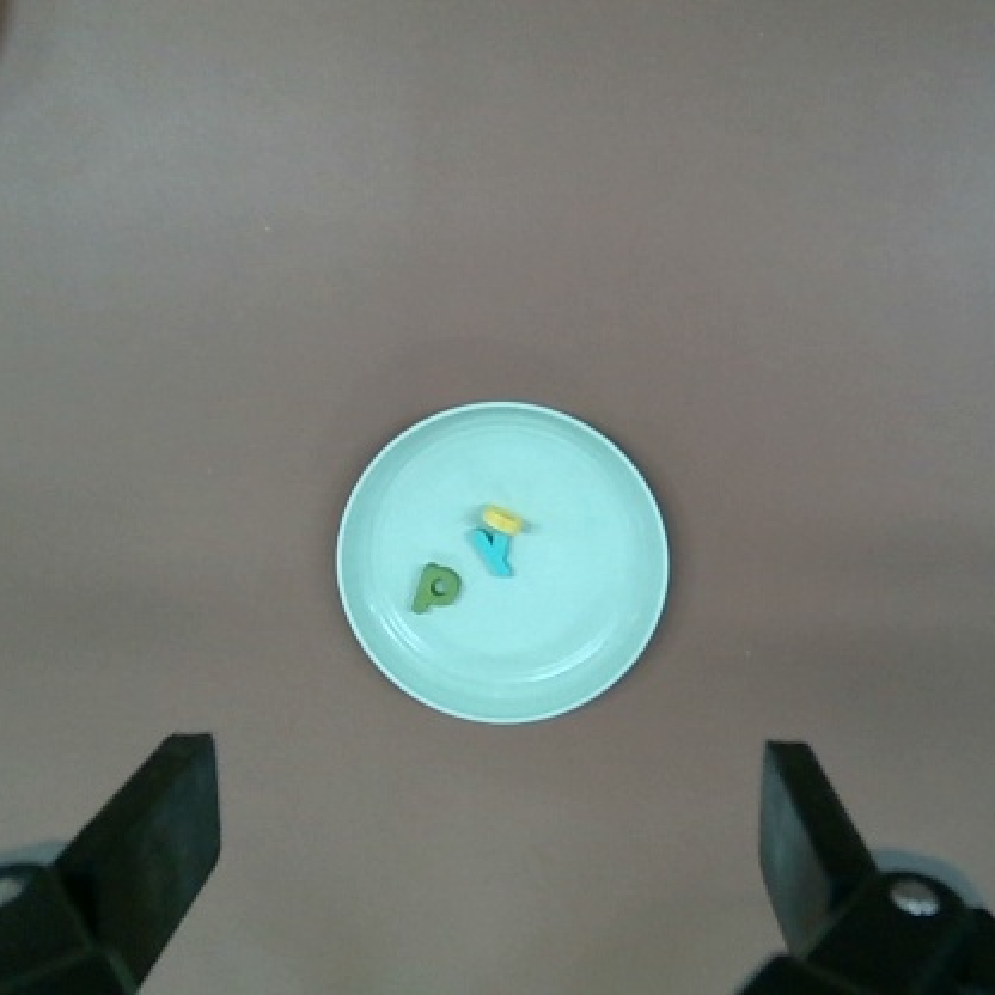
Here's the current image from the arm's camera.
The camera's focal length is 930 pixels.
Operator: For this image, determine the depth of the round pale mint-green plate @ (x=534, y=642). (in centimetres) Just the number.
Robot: 58.0
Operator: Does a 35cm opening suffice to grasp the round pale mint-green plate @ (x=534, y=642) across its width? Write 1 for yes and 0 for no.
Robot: 1
